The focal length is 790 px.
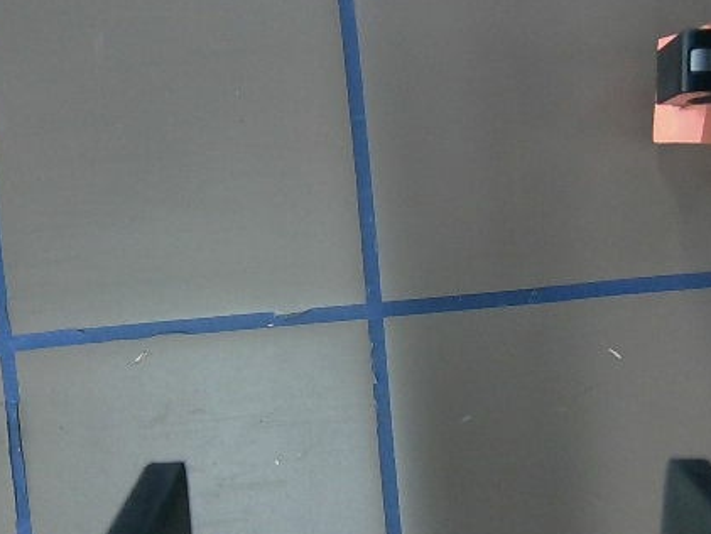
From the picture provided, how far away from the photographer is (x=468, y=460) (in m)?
0.500

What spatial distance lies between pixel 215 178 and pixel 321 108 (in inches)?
3.17

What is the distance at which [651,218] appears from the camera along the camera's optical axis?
489mm

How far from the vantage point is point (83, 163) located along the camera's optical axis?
510mm

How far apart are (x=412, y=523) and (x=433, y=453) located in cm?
4.7

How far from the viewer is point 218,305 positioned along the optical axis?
0.507 meters

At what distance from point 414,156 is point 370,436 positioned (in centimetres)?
18.0

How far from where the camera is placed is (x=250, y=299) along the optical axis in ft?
1.658

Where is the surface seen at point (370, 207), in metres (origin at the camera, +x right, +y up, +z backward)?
(0.010, 0.038, -0.500)

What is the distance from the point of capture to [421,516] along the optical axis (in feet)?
1.647

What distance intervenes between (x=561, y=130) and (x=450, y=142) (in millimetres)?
69

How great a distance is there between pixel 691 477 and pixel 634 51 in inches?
16.19

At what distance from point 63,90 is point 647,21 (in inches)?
14.54

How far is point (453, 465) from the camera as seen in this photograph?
500 mm

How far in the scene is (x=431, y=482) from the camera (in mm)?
501

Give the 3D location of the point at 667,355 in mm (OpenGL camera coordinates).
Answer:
(196, -56, -490)

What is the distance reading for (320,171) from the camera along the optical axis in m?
0.501

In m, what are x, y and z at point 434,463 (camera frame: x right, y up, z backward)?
(0.051, -0.126, -0.501)
